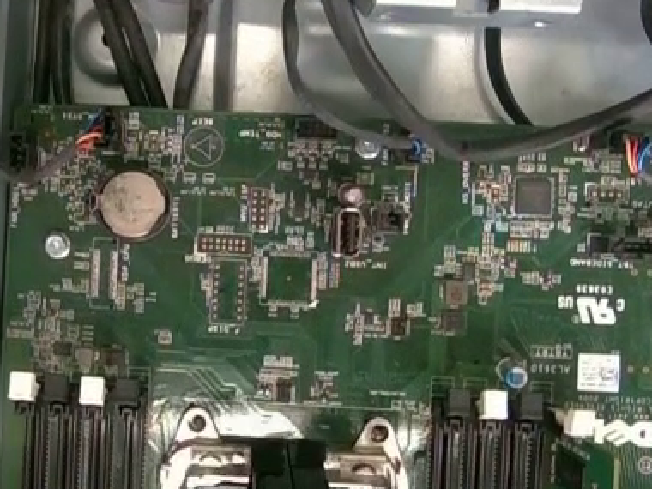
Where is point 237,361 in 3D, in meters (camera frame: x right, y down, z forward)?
(-0.027, 0.036, 0.210)

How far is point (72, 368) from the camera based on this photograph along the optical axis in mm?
206

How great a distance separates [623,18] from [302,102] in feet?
0.361

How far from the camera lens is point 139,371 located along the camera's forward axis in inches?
8.17

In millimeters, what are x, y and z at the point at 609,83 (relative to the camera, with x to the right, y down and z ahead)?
(93, -53, 231)

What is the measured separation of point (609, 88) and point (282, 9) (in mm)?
111

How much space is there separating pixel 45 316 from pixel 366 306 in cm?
9.9

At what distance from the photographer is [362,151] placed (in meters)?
0.210

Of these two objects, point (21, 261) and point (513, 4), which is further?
point (21, 261)

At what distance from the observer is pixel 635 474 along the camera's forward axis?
223 mm

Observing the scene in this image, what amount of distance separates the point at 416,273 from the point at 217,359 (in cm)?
6.6

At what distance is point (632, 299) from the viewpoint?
0.723 ft

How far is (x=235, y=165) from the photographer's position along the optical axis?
20.8 cm

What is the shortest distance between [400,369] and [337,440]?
0.029 metres

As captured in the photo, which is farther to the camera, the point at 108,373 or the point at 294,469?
the point at 108,373

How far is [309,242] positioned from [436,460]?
0.250ft

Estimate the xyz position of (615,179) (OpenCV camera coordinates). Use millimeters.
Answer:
(88, -20, 218)

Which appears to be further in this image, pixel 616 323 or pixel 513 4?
pixel 616 323

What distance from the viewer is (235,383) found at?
210 mm

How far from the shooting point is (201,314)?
8.21 inches

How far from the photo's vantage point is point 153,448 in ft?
0.682
